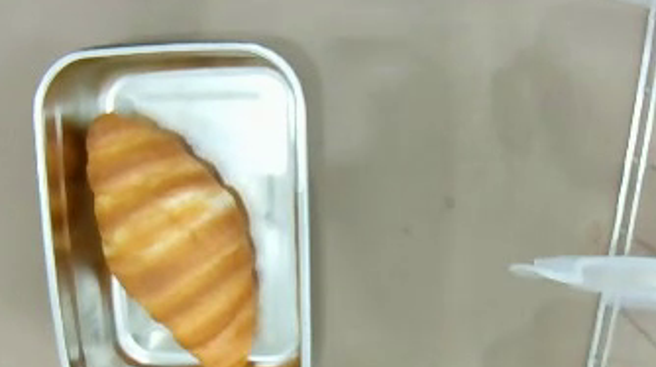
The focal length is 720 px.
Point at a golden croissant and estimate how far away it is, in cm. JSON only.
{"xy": [173, 228], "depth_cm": 32.7}
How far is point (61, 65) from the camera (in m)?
0.298
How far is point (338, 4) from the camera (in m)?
0.339
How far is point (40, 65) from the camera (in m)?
0.350
